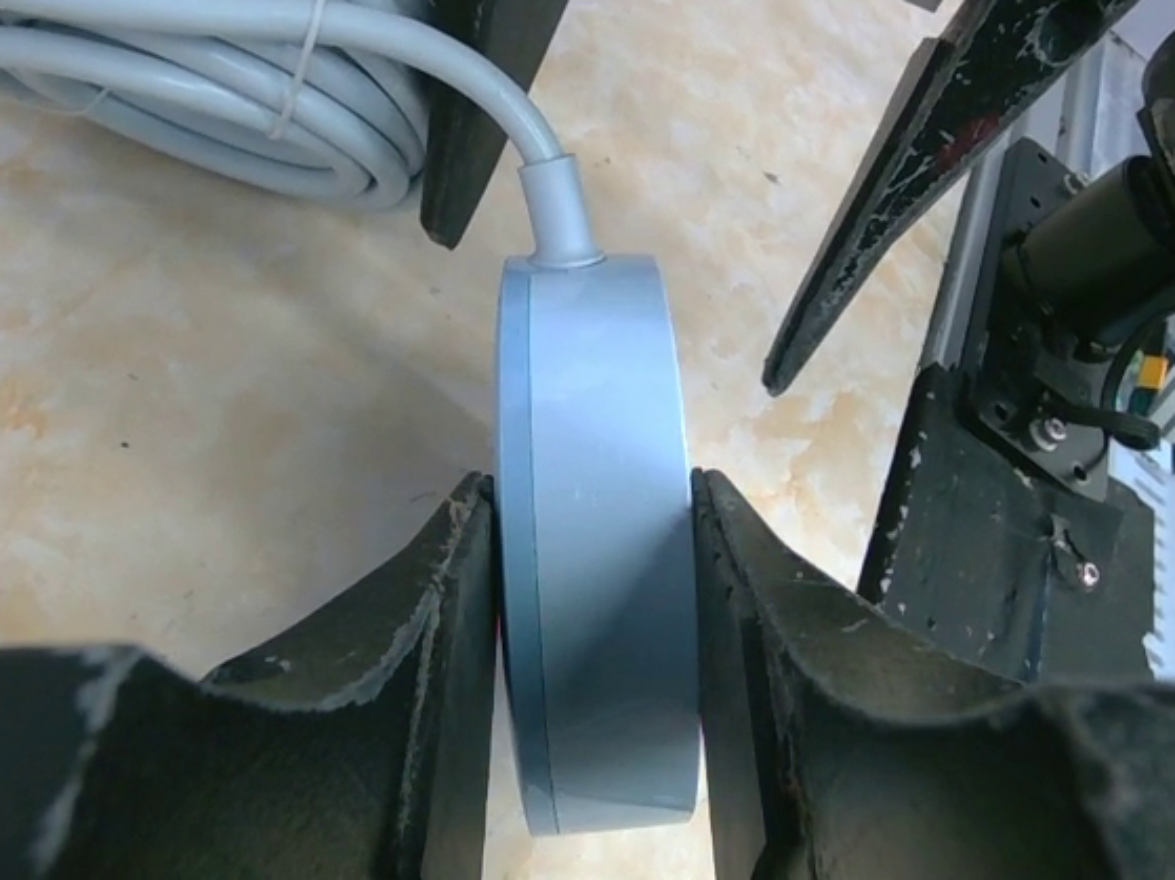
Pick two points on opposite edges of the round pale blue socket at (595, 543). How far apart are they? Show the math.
True size ≈ 2.6 cm
Edges: (504, 548), (692, 539)
Size in the image = √((692 - 504)² + (548 - 539)²) = 188 px
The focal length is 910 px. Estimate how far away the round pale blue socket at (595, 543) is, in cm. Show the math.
Distance = focal length · true size / size in the image = 910 · 2.6 / 188 = 12.6 cm
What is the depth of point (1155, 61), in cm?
33.0
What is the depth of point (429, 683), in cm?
7.9
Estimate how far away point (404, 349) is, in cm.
24.3
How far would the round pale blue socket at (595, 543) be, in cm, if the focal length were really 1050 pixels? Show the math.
Distance = focal length · true size / size in the image = 1050 · 2.6 / 188 = 14.5 cm
